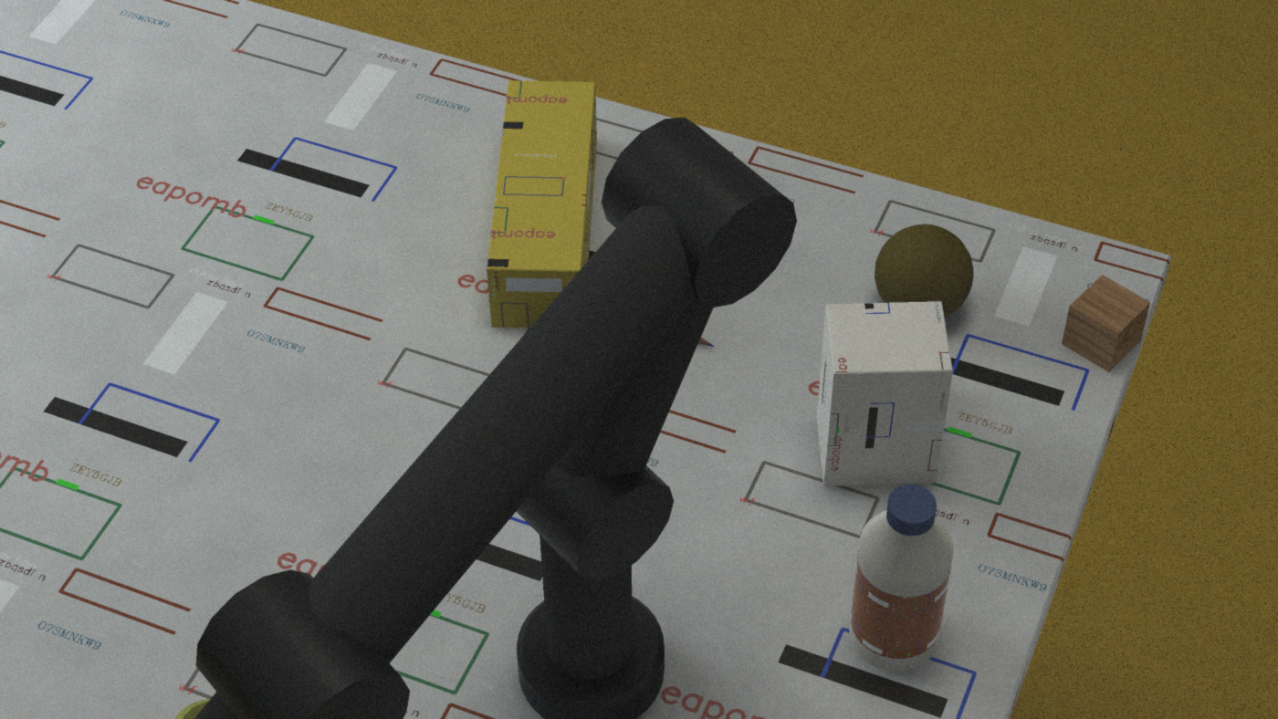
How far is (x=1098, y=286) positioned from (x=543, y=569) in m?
0.510

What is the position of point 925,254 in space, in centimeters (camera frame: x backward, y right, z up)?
(-158.4, 20.7, 7.6)

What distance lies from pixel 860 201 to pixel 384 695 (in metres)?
0.784

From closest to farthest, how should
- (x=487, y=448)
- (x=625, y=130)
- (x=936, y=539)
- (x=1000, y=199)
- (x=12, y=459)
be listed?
(x=487, y=448) < (x=936, y=539) < (x=12, y=459) < (x=625, y=130) < (x=1000, y=199)

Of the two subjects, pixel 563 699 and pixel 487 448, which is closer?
pixel 487 448

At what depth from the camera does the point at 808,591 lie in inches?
58.06

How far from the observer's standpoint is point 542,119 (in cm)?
169.1

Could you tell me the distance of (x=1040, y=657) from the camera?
2.343 metres

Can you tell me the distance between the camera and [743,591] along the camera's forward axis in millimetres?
1475

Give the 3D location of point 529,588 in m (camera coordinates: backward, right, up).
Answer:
(-1.478, -0.074, -0.155)

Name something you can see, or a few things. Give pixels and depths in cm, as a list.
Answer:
- box (541, 197): 163.4 cm

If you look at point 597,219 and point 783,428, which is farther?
point 597,219

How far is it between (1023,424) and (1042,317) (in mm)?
106

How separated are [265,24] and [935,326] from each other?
2.308ft

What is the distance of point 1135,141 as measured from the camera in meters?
2.869

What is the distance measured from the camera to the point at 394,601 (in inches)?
41.96

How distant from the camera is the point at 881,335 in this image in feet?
4.802

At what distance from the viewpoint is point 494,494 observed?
109.4 cm
